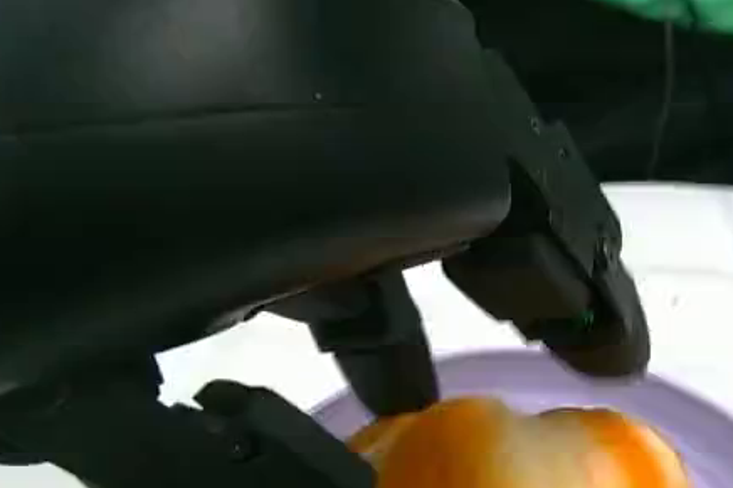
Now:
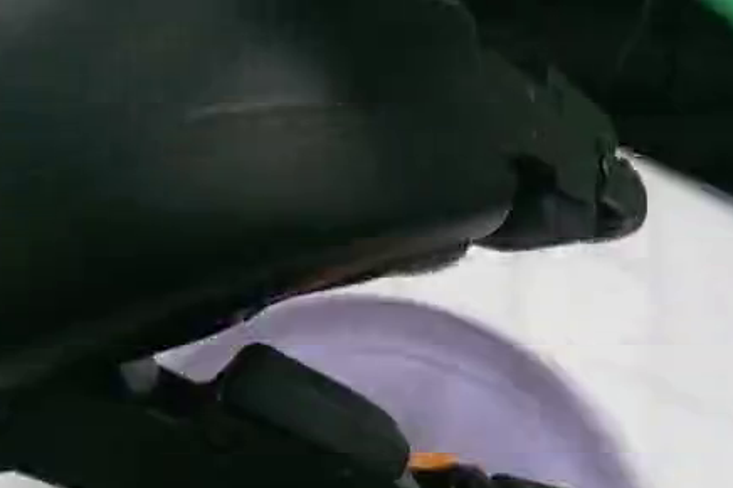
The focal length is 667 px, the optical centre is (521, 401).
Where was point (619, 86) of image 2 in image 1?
[669, 139]
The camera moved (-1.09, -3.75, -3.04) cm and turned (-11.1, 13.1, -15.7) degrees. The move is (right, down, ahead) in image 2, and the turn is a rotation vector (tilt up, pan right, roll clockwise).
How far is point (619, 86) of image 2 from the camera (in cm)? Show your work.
Same point in image 1: (669, 139)
Lens distortion: small
Without the rotation = (669, 139) rotated by (11.1, -13.1, 15.7) degrees = (609, 24)
Shift in y = 24 − 86 = -62 px
Pixels from centre = 24 − 401 = -377 px
Depth = (focal length × move down − pixels from centre × move ahead) / shift = (667 × (-3.75) − (-377) × (-3.04)) / (-62) = (-2501.25 − 1146.08) / (-62) = -3647.33 / (-62) = 58.8 cm
